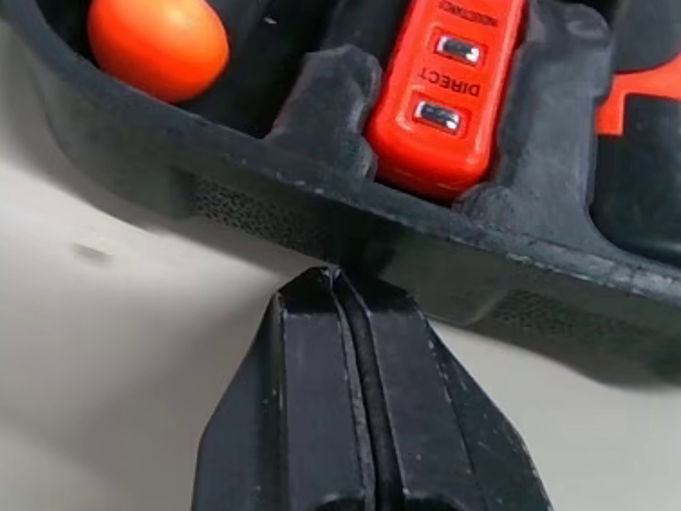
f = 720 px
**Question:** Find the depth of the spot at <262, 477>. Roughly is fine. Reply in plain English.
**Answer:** From the lens, the spot at <262, 477> is about 6 cm away.

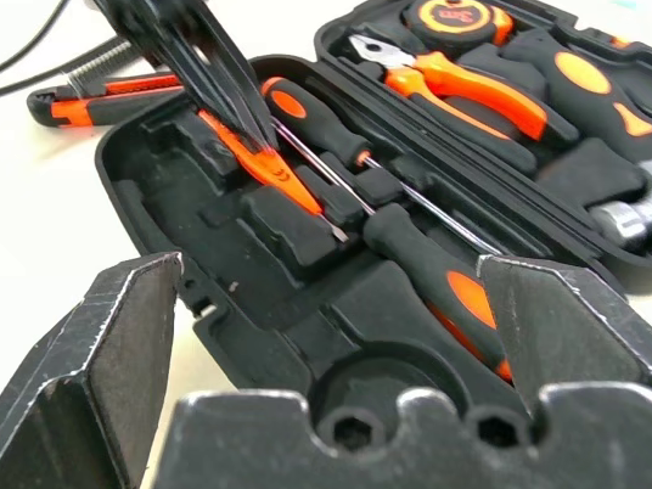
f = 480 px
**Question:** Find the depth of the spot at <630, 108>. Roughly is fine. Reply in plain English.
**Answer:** From the lens, the spot at <630, 108> is about 25 cm away.

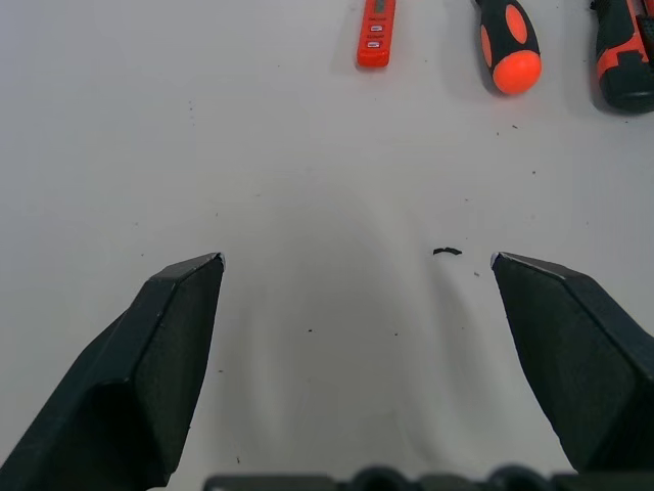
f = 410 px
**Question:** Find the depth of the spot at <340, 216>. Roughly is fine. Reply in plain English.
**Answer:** From the lens, the spot at <340, 216> is about 18 cm away.

